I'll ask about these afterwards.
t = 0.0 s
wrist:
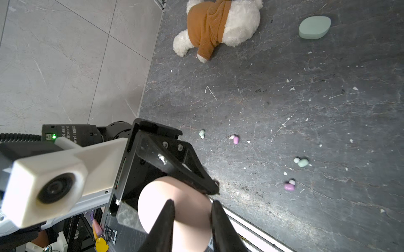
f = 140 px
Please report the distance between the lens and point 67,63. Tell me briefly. Looking through the camera, point 67,63 is about 51.8 cm away.
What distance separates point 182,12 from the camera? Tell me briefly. From the lens, point 182,12 is about 61.9 cm away.
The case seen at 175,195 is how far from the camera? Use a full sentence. Measured from the camera, the case seen at 175,195 is 9.8 cm away.
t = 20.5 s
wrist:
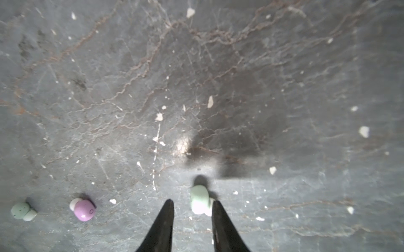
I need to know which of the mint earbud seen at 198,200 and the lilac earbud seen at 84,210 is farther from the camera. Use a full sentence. Looking at the mint earbud seen at 198,200 and the lilac earbud seen at 84,210, the one further back is the lilac earbud.
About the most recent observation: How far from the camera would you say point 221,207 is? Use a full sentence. Relative to the camera, point 221,207 sits at a depth of 8.5 cm.
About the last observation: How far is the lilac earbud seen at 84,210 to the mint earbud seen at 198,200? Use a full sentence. The lilac earbud seen at 84,210 and the mint earbud seen at 198,200 sit about 12.9 cm from each other.
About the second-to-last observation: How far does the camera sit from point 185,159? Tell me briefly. The photo places point 185,159 at a depth of 15.7 cm.
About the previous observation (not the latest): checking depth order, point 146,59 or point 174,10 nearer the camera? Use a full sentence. Between point 174,10 and point 146,59, the nearer to the camera turns out to be point 174,10.
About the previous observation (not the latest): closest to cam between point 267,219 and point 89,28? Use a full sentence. Looking at point 267,219 and point 89,28, what sits nearer the lens is point 267,219.
